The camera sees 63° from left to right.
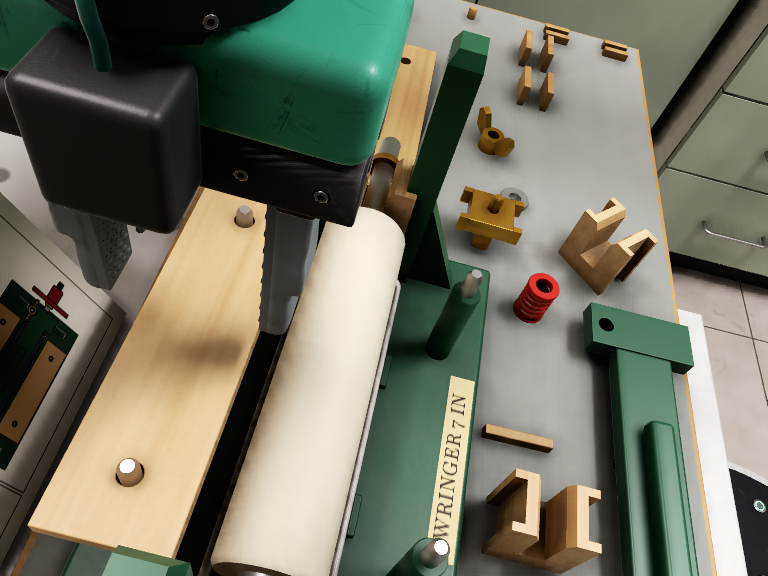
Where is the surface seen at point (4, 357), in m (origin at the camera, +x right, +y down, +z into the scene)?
(-0.174, 0.032, 0.290)

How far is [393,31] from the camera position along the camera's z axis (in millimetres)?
142

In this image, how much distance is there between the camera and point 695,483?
0.36 m

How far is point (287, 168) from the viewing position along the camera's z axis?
0.15 metres

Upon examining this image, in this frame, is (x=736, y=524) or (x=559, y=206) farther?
(x=559, y=206)

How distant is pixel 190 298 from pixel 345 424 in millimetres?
89

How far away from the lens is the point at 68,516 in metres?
0.22

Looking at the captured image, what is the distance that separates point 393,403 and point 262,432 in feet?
0.34

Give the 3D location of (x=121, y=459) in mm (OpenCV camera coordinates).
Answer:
(-97, 63, 232)

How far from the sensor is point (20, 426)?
294 millimetres

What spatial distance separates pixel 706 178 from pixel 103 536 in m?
1.46

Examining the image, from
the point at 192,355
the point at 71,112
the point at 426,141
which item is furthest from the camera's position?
the point at 426,141

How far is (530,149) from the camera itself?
0.51m

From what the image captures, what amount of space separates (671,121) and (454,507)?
1.34 meters

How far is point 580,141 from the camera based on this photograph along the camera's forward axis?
1.734ft

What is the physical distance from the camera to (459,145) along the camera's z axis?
1.626 feet

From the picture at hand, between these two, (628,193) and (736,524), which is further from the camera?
(628,193)

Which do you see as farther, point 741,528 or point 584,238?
point 741,528

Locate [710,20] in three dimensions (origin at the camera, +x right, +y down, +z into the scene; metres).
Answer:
(0.629, -0.516, 1.215)

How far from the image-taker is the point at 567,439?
36.4 centimetres

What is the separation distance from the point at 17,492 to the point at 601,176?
0.45 meters

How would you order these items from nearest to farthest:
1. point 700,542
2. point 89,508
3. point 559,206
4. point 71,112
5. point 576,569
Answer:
point 71,112
point 89,508
point 576,569
point 700,542
point 559,206

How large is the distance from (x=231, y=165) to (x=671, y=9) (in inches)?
51.55
